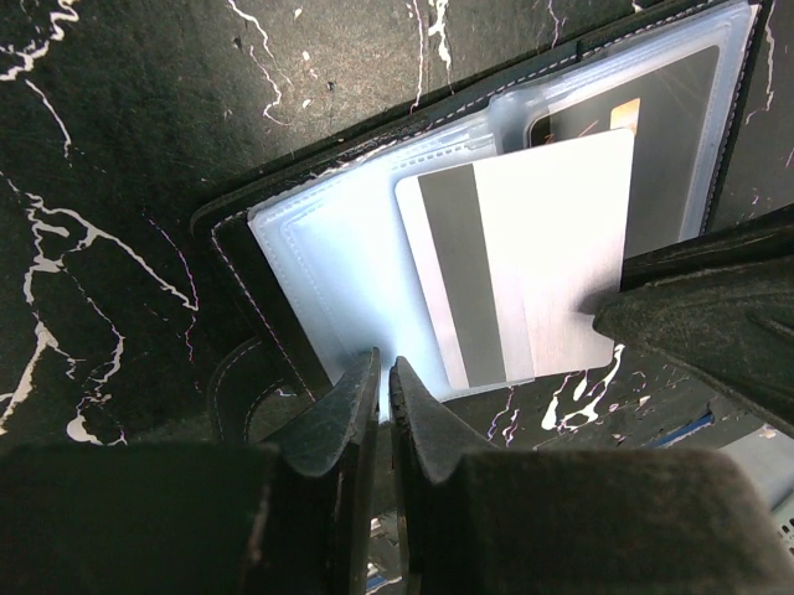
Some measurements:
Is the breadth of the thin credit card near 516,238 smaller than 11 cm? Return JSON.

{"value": true}

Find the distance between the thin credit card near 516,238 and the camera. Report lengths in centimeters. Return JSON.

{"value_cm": 12.7}

